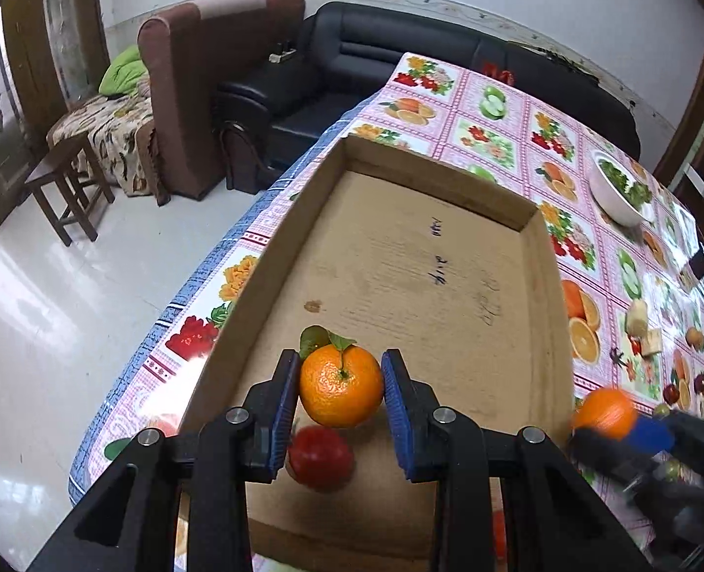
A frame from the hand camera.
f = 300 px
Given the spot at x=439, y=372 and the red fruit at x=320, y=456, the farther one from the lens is the spot at x=439, y=372.
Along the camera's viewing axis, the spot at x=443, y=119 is 385 mm out.
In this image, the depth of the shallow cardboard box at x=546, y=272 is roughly 218 mm.
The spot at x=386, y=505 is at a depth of 134 mm.
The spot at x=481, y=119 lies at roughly 395 mm from the camera.
